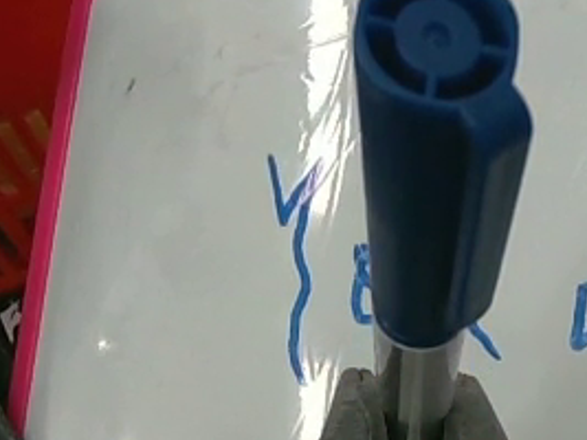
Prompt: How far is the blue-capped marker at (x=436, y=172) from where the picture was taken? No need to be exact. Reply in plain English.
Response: Maybe 0.06 meters.

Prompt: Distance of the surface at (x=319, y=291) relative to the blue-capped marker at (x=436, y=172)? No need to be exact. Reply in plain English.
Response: Just about 0.16 meters.

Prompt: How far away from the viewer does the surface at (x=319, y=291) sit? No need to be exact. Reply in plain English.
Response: The surface at (x=319, y=291) sits about 0.22 meters away.

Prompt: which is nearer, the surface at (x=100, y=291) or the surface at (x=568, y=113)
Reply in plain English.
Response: The surface at (x=568, y=113), I think.

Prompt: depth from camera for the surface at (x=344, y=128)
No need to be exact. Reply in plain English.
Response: Its depth is about 0.23 meters.

